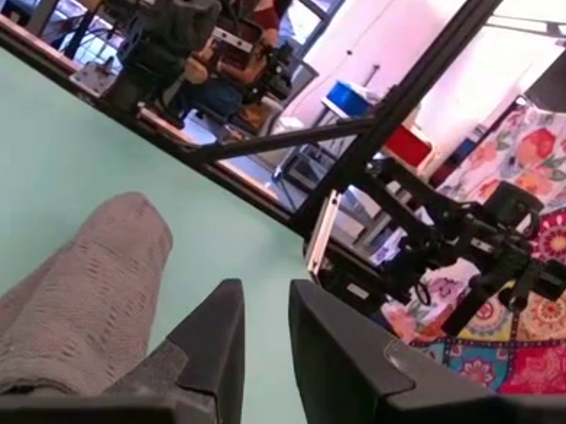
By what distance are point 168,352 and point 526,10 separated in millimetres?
4317

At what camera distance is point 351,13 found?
437.5 centimetres

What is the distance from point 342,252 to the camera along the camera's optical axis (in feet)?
2.964

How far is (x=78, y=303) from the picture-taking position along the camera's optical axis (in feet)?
0.847

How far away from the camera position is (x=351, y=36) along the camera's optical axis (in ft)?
14.622

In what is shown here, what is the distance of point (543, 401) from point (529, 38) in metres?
4.374

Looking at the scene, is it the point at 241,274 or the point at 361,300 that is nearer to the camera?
the point at 241,274

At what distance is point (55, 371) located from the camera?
204mm

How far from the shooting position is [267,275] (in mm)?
614

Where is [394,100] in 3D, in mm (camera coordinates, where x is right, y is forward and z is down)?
(172, 769, -175)

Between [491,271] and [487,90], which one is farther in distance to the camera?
[487,90]

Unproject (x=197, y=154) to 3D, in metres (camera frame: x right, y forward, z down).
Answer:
(-0.143, 0.770, -0.096)

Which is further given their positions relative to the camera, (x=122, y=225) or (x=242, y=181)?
(x=242, y=181)

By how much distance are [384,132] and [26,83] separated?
54.5 cm

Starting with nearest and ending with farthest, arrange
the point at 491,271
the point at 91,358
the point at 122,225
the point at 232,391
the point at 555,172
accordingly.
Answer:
the point at 232,391 → the point at 91,358 → the point at 122,225 → the point at 491,271 → the point at 555,172

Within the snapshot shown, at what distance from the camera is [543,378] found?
1.991 meters

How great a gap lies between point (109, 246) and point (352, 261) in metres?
0.633

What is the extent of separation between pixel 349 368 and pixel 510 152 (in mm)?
3051

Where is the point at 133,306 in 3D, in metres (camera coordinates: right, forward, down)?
(-0.099, 0.299, 0.062)

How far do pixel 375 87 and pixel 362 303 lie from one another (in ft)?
13.339

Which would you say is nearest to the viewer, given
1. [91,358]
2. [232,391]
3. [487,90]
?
[232,391]

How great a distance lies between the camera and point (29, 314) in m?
0.237

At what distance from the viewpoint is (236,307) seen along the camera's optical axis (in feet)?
0.291
